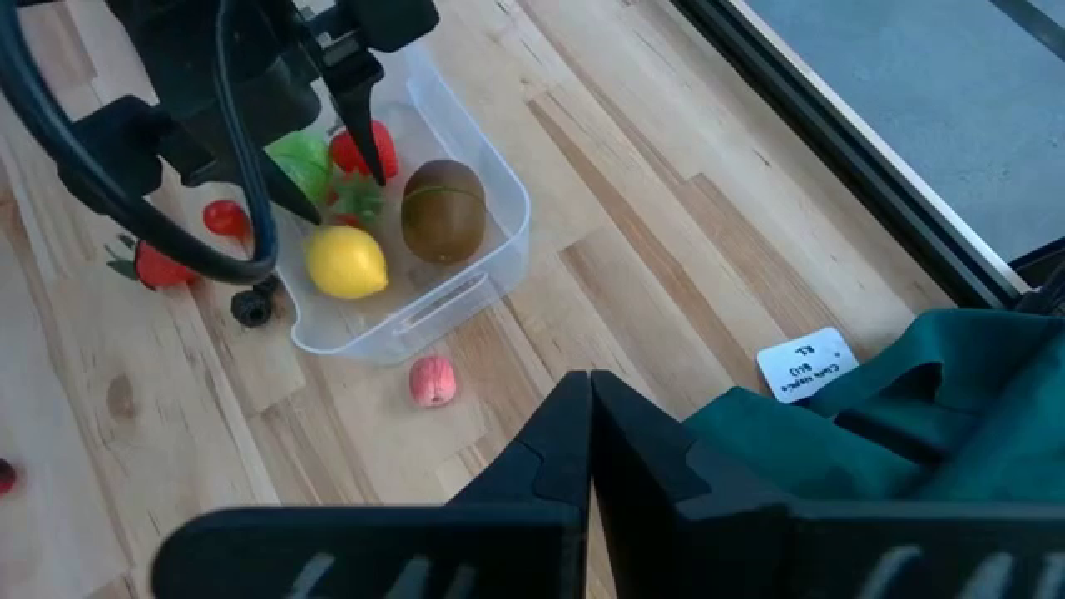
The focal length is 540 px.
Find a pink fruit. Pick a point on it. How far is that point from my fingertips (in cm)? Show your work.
Where the fingertips would meet: pixel (591, 394), depth ≈ 10.9 cm
Pink fruit: pixel (435, 381), depth ≈ 32.7 cm
Forward = object depth - fingertip depth = 32.7 - 10.9 = 21.8 cm
Right of the fingertips ≈ -7.3 cm
Down from the fingertips ≈ 3.0 cm
Straight-line distance = sqrt(forward^2 + right^2 + down^2) = sqrt(21.8^2 + (-7.3)^2 + 3.0^2) = 23.2 cm
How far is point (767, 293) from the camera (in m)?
0.348
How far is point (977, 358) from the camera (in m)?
0.292
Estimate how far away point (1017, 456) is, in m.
0.262
